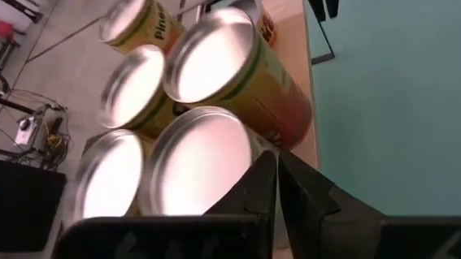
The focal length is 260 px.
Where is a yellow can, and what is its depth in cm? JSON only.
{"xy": [139, 23], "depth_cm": 23.8}
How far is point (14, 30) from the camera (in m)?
4.450
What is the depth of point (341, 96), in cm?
37.0
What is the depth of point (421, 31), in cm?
34.9
